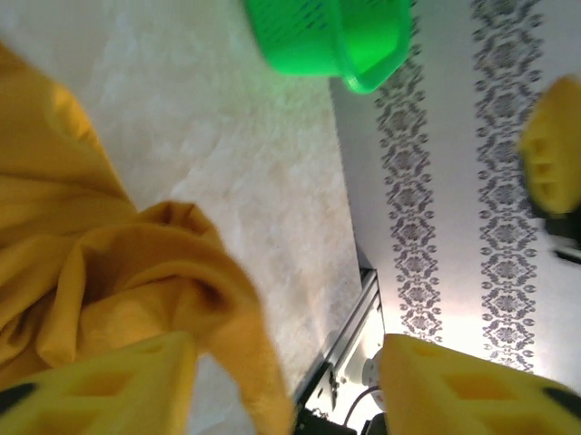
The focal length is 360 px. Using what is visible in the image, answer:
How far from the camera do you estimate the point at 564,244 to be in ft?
0.603

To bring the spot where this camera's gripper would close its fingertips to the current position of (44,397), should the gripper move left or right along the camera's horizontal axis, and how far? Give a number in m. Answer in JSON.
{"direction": "left", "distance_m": 0.042}

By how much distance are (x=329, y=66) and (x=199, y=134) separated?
0.129m

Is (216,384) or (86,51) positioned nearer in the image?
(86,51)

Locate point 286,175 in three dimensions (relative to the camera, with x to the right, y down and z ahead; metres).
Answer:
(0.002, -0.049, 0.391)

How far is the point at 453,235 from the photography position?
546 millimetres

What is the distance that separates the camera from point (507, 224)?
50.0cm

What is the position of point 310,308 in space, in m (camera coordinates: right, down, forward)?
(0.031, 0.108, 0.436)

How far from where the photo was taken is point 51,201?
0.599 feet

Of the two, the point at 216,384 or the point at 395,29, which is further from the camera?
the point at 395,29

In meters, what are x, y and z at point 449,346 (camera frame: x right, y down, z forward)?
(0.292, 0.223, 0.625)

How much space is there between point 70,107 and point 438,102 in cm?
45.1

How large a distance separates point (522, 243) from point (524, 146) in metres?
0.391

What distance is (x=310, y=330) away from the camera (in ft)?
1.431

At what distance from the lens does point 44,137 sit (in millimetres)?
178

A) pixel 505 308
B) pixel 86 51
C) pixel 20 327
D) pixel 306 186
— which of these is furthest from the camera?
pixel 505 308

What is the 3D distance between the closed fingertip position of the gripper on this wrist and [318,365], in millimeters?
396

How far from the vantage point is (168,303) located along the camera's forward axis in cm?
15.5

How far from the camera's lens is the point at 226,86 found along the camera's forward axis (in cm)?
30.9

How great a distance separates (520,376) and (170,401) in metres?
0.072

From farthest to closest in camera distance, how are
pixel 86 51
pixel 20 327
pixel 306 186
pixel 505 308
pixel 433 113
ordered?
1. pixel 505 308
2. pixel 433 113
3. pixel 306 186
4. pixel 86 51
5. pixel 20 327

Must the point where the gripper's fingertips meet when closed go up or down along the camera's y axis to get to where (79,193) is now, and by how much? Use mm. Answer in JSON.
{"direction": "up", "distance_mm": 49}

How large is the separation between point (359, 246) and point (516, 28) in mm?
378

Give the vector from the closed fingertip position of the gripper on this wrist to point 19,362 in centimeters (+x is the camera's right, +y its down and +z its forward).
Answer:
(-12.7, 3.3, 7.5)

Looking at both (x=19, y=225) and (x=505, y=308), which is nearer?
(x=19, y=225)

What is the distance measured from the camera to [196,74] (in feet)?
0.920

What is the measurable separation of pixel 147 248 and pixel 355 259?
16.97 inches
